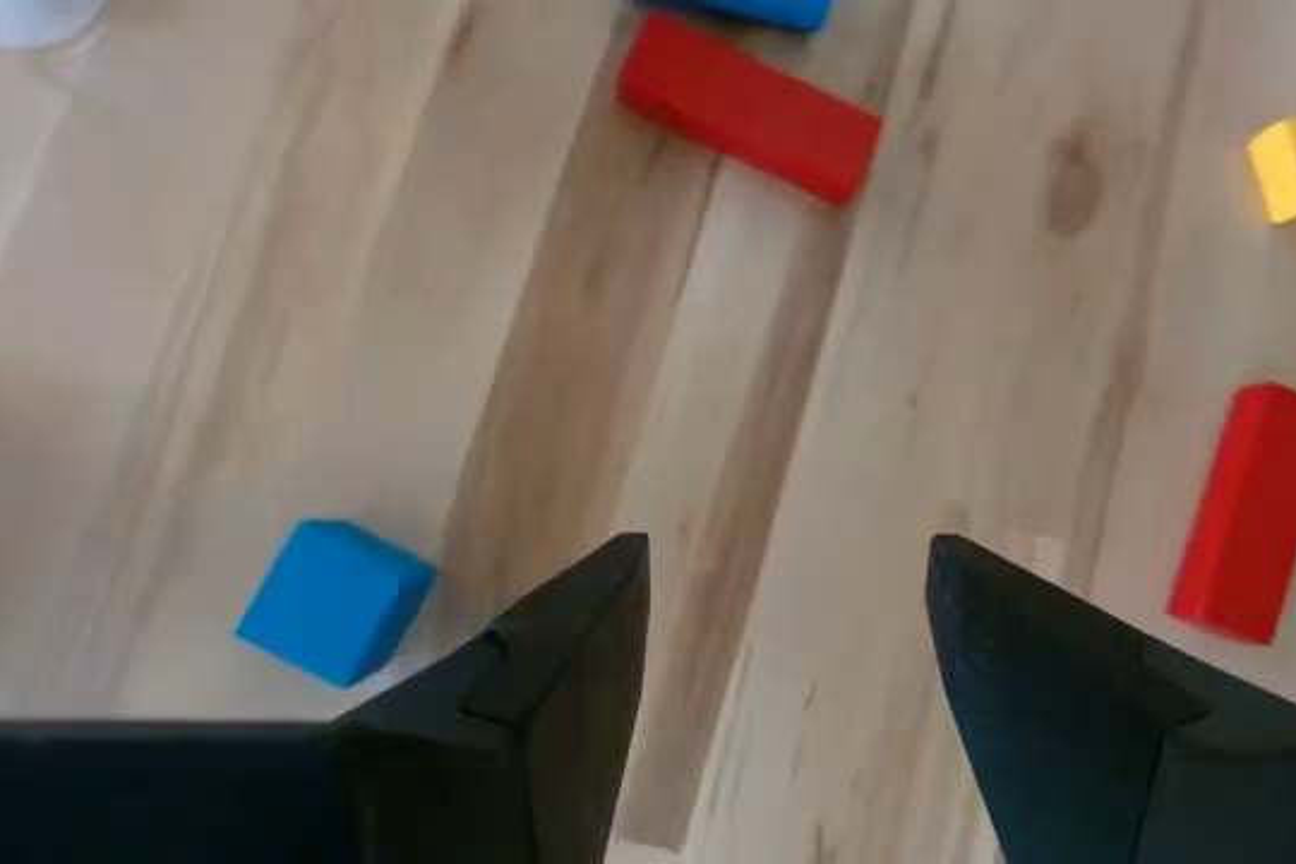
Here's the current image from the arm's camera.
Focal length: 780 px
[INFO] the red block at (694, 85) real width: 0.03 m
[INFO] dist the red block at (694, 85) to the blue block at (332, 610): 0.17 m
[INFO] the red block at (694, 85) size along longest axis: 0.08 m
